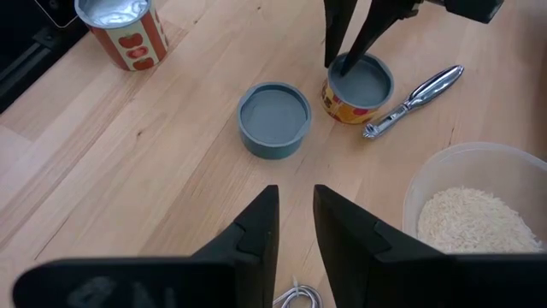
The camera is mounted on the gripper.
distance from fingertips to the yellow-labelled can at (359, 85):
19 centimetres
